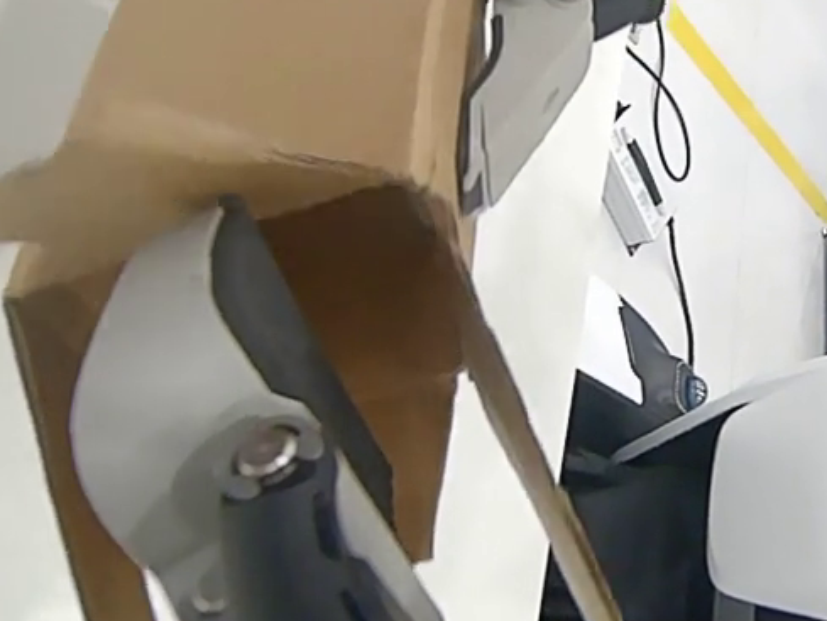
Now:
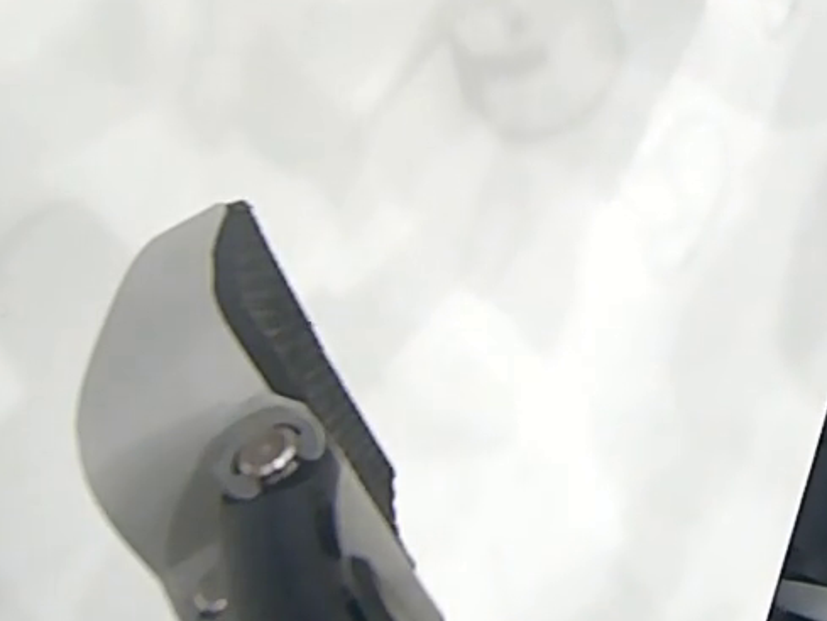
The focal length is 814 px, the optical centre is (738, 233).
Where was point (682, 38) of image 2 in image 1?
hidden
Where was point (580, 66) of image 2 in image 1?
hidden
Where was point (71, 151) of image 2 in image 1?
out of view
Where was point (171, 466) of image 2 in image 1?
on the gripper
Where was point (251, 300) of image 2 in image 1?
on the gripper
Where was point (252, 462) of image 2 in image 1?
on the gripper
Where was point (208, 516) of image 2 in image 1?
on the gripper
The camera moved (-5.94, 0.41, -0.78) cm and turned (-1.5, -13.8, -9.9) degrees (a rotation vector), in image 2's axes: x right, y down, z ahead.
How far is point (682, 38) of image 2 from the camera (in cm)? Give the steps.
In image 1: hidden, so can't triangulate
Estimated depth ~ 35.9 cm
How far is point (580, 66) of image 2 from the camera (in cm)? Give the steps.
In image 1: hidden, so can't triangulate
Estimated depth ~ 31.1 cm
